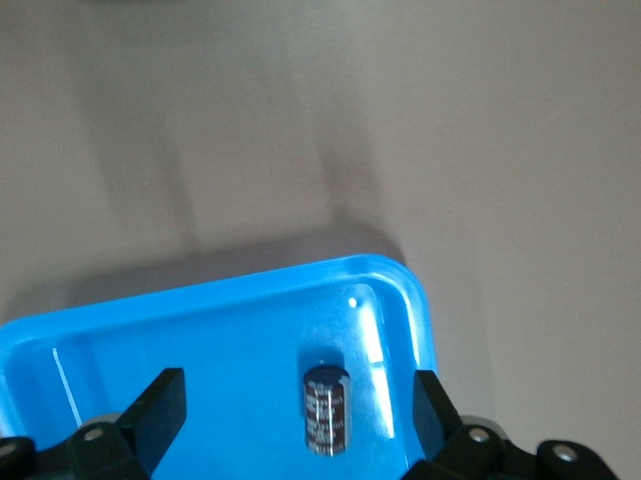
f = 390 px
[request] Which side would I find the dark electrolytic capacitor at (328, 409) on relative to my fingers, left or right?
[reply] Right.
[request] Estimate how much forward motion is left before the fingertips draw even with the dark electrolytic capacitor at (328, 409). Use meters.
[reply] 0.064 meters.
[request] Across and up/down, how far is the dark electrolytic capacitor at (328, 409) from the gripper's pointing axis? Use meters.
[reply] Right 0.013 meters, down 0.043 meters.
